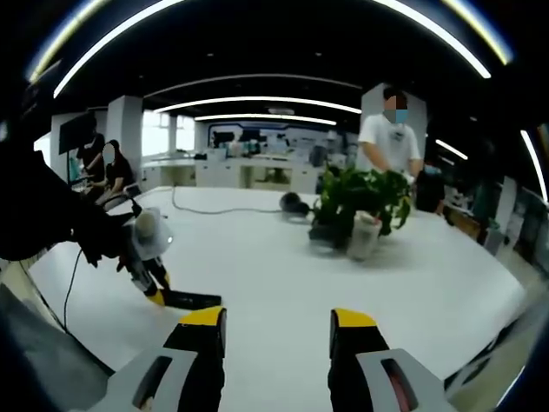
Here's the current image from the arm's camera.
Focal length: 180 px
Q1. Give the depth of the remote at (190, 299) relative to the camera. (in meters)
A1. 0.301m

Q2. How far away does the point at (366, 287) sit from the point where this was shot? (in meters)
A2. 0.378m

Q3. How much more depth does the point at (313, 155) have than the plant at (358, 205)? (in meters)
A3. 2.651m

Q4. Is the point at (379, 242) in front of the point at (319, 373), as seen from the camera?
A4. no

Q5. does the point at (327, 248) sit closer to the lens than the point at (181, 188) does
A5. yes

Q6. What's the camera's distance to the point at (300, 183)? (in meters)
A6. 2.695m

Q7. Can you measure the plant at (358, 205) to the point at (300, 183)? (in meters)
A7. 2.214m

